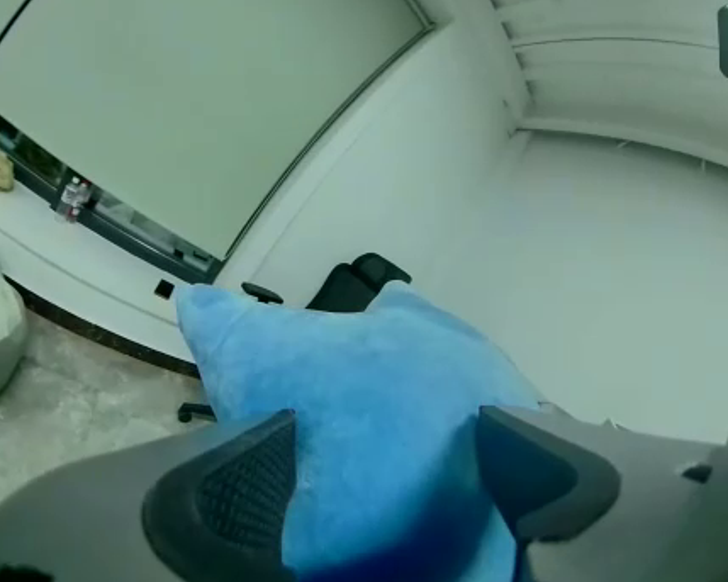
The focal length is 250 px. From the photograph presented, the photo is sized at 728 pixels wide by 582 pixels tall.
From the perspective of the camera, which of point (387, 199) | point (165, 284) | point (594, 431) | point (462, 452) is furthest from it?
point (387, 199)

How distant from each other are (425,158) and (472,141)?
0.454 meters

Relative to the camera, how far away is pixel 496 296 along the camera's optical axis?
134.1 centimetres

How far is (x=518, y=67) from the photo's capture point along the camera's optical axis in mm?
1286

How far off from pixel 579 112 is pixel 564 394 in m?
1.860

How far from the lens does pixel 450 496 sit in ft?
0.241

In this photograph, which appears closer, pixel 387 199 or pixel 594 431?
pixel 594 431

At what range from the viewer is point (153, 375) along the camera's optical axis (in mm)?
1032

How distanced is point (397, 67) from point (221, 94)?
894 mm

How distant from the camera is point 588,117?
3.783 ft

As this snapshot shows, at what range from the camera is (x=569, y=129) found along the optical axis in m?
1.294

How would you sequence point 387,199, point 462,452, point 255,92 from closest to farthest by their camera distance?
point 462,452 < point 255,92 < point 387,199

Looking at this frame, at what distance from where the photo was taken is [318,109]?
1.155m

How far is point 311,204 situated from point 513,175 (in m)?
1.452

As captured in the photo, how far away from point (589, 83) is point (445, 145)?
3.617ft

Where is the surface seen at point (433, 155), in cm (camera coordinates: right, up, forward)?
(41.0, 82.2, 140.3)

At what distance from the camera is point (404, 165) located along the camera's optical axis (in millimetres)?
1342

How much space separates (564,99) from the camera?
1.249 metres

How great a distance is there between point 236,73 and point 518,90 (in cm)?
183.9

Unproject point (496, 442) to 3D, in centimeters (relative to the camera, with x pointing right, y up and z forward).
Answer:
(4.1, -4.8, 6.8)

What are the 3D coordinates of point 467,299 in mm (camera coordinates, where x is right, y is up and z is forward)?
(613, -52, 1451)

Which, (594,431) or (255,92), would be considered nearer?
(594,431)

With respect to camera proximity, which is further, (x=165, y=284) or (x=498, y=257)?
(x=498, y=257)
